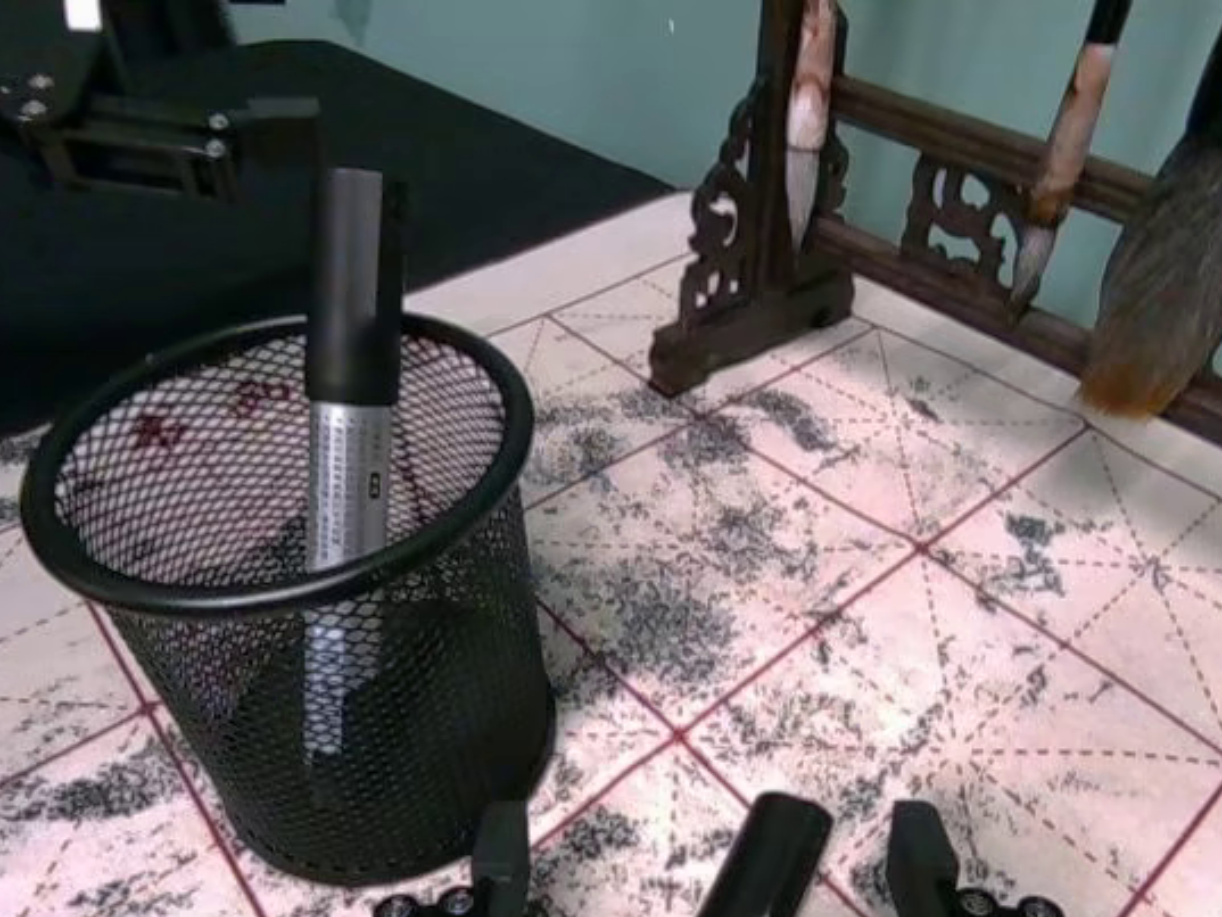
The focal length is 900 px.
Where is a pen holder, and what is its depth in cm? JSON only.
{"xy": [290, 661], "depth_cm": 14.9}
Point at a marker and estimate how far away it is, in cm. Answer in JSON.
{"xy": [747, 895], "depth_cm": 18.1}
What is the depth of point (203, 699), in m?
0.156
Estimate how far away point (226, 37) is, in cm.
81.7
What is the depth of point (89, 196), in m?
0.467
